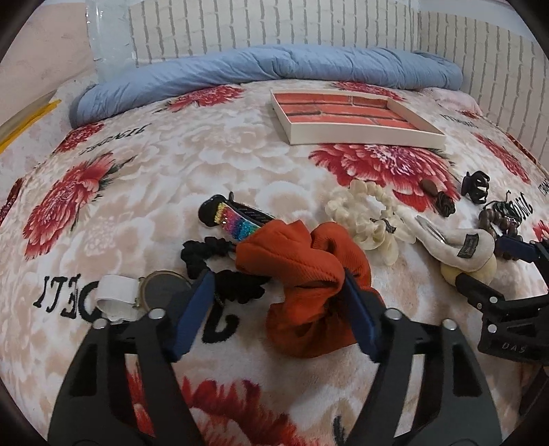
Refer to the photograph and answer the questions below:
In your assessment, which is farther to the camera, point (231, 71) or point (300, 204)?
point (231, 71)

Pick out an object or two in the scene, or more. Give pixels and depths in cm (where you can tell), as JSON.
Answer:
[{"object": "orange scrunchie", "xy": [308, 271], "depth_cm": 8.9}, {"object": "rainbow band", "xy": [237, 223]}, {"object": "round watch", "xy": [162, 291], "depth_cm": 12.5}, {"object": "black hair tie", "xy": [220, 275]}, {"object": "blue rolled duvet", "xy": [275, 68], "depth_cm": 65.3}]

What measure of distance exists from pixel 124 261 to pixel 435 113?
34.93 inches

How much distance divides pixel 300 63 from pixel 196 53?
63.9cm

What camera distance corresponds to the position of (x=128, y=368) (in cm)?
9.6

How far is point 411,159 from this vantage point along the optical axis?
0.279 metres

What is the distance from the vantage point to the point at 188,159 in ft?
0.904

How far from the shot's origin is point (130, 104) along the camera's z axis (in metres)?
0.609

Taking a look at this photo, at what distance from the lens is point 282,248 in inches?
3.82

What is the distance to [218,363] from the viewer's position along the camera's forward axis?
0.108 meters

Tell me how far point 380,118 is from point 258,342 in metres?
0.485

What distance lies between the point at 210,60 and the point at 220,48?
1.345 ft

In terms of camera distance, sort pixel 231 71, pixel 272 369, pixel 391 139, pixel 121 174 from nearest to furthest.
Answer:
pixel 272 369 < pixel 121 174 < pixel 391 139 < pixel 231 71

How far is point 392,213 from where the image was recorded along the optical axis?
0.176 meters

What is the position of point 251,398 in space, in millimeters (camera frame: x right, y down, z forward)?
(-14, 106, 91)

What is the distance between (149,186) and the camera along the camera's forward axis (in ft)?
0.784

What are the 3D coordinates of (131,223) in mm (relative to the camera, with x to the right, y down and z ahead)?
(-156, 6, 194)

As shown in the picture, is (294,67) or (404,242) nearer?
(404,242)
